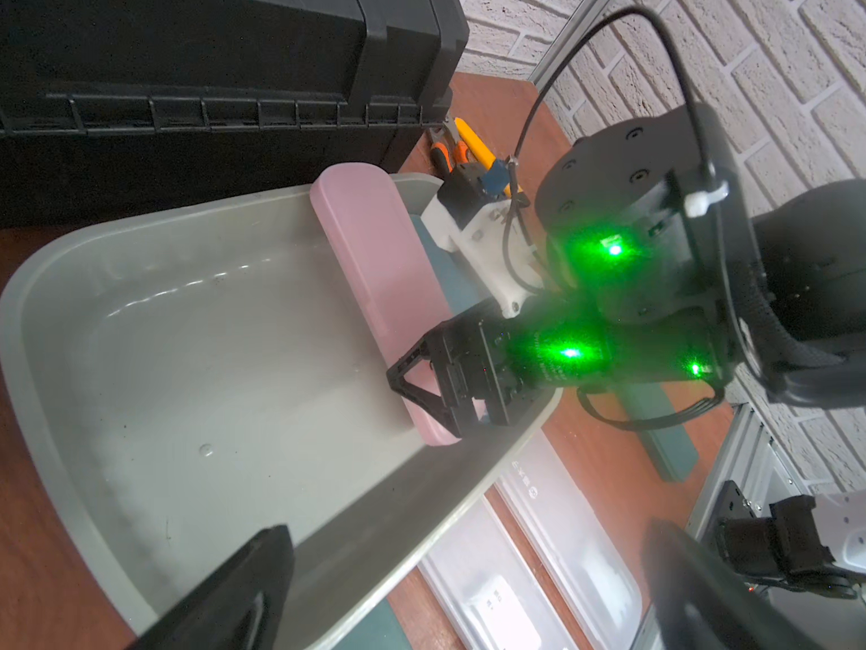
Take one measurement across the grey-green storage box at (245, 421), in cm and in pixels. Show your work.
Physical span ≈ 25.9 cm
Endpoints: (47, 246), (410, 567)
Span in pixels = √((410 − 47)² + (567 − 246)²) = 485 px
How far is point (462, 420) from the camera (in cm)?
23.6
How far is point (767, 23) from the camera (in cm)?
54.6
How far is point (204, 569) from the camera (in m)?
0.224
